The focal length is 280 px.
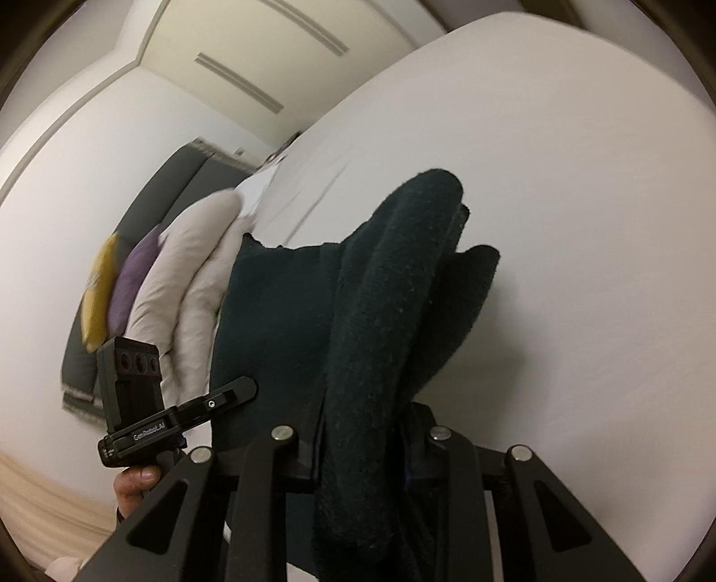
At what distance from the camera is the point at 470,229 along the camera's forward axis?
267 mm

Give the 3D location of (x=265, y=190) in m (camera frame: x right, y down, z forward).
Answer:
(-0.470, -0.598, 1.233)

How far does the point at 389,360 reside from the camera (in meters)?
0.079

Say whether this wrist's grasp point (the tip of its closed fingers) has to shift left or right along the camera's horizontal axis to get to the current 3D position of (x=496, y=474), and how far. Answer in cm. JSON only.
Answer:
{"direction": "right", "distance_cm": 3.8}

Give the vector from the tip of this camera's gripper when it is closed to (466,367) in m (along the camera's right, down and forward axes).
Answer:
(0.088, 0.011, 0.080)

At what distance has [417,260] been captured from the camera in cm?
8.1

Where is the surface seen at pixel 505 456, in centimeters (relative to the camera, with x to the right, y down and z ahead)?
(4.5, 4.5, 6.7)

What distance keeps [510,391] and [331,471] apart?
0.532 feet

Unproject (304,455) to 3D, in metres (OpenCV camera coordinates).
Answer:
(-0.016, 0.042, 0.070)

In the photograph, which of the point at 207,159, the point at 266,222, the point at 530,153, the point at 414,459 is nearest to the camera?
the point at 414,459

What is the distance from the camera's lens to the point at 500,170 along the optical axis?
0.867 ft

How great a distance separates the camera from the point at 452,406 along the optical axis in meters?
0.206

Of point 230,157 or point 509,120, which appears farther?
point 230,157

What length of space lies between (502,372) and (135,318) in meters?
0.860

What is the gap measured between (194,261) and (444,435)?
954mm

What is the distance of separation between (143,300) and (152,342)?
138 mm

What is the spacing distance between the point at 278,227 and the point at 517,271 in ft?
2.307

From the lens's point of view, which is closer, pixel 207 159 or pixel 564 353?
pixel 564 353

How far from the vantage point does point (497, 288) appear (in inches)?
8.63

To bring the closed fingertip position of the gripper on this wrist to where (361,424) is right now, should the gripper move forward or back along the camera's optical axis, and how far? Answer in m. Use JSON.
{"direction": "back", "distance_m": 0.054}

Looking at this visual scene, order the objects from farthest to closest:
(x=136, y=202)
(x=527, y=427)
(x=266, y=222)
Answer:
1. (x=136, y=202)
2. (x=266, y=222)
3. (x=527, y=427)

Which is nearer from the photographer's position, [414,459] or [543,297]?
[414,459]

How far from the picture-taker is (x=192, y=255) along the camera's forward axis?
79.1 cm

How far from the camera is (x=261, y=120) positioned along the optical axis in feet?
6.461

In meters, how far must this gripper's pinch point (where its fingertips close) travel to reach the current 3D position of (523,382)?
0.130

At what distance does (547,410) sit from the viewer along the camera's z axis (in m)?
0.150

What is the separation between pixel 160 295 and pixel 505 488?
891 mm
